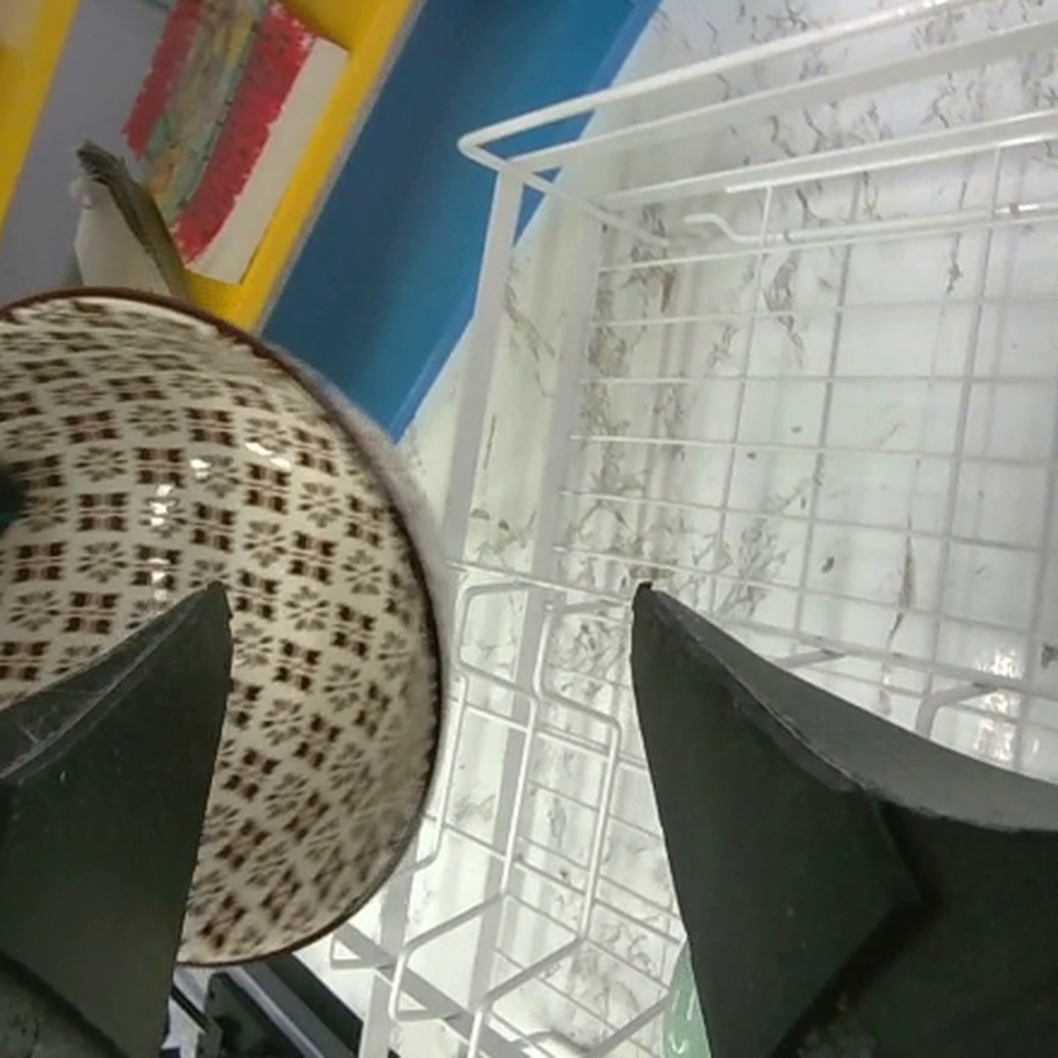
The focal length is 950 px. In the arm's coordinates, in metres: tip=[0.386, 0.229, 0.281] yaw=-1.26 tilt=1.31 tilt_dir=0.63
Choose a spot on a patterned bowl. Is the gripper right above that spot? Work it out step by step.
Patterned bowl: at (181, 456)
Going straight down, the gripper lands at: (1022, 688)
Error right in the picture ≈ -0.061 m
Error up in the picture ≈ 0.039 m
Picture right, in the arm's axes = (cos(yaw), sin(yaw)) = (cos(-1.26), sin(-1.26)) = (0.306, -0.952)
Picture up, in the arm's axes = (-sin(yaw), cos(yaw)) = (0.952, 0.306)
Move = error right × picture right + error up × picture up = -0.061 × (0.306, -0.952) + 0.039 × (0.952, 0.306) = (0.018, 0.070) m
Goal = tip + move = (0.386, 0.229) + (0.018, 0.070) = (0.404, 0.299) m
Length of the move = √(0.018² + 0.070²) = 0.072 m
Lined up (within 0.02 m)? 0.072 ≥ 0.02, so no
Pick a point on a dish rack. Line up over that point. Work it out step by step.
Dish rack: at (871, 275)
Going straight down, the gripper lands at: (1022, 688)
Error right in the picture ≈ -0.028 m
Error up in the picture ≈ 0.167 m
Picture right, in the arm's axes = (cos(yaw), sin(yaw)) = (cos(-1.26), sin(-1.26)) = (0.306, -0.952)
Picture up, in the arm's axes = (-sin(yaw), cos(yaw)) = (0.952, 0.306)
Move = error right × picture right + error up × picture up = -0.028 × (0.306, -0.952) + 0.167 × (0.952, 0.306) = (0.150, 0.078) m
Goal = tip + move = (0.386, 0.229) + (0.150, 0.078) = (0.536, 0.307) m
Length of the move = √(0.150² + 0.078²) = 0.169 m
Lined up to begin with (within 0.02 m)? 0.169 ≥ 0.02, so no
